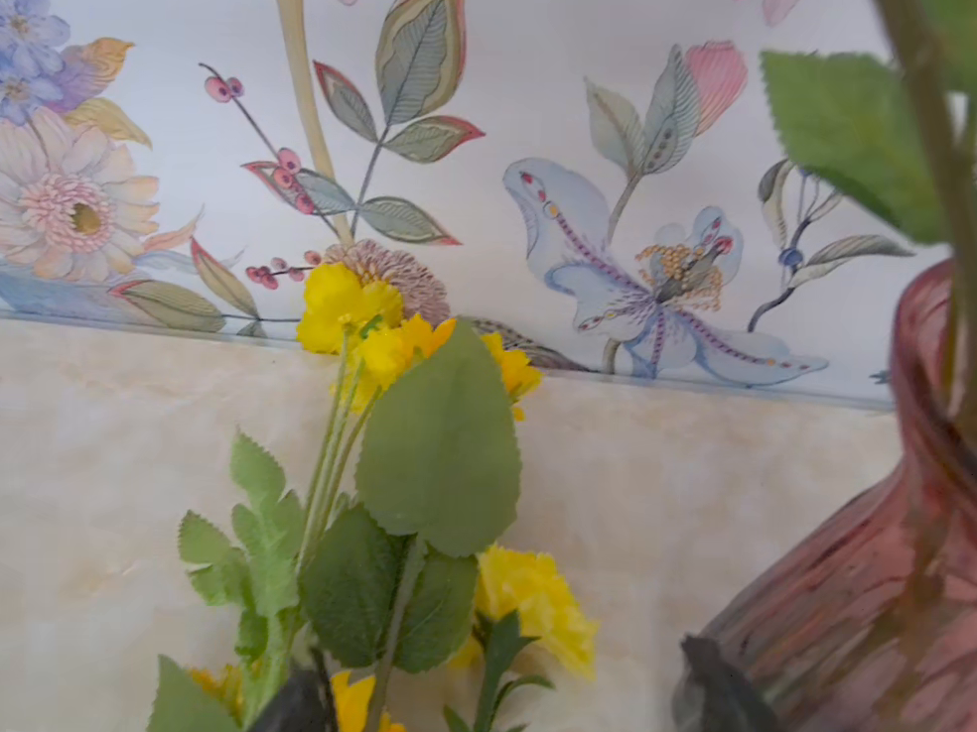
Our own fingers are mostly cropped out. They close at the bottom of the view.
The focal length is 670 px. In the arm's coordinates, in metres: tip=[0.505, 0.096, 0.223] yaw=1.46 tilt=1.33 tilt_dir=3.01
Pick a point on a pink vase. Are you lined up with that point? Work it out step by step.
Pink vase: pixel (921, 671)
Where the gripper would land if lowered vertically: below the picture
Error right in the picture ≈ 0.117 m
Error up in the picture ≈ 0.044 m
Picture right, in the arm's axes = (cos(yaw), sin(yaw)) = (cos(1.46), sin(1.46)) = (0.111, 0.994)
Picture up, in the arm's axes = (-sin(yaw), cos(yaw)) = (-0.994, 0.111)
Move = error right × picture right + error up × picture up = 0.117 × (0.111, 0.994) + 0.044 × (-0.994, 0.111) = (-0.031, 0.121) m
Goal = tip + move = (0.505, 0.096) + (-0.031, 0.121) = (0.474, 0.217) m
Distance to move = √((-0.031)² + 0.121²) = 0.125 m
Lined up (within 0.02 m)? 0.125 ≥ 0.02, so no
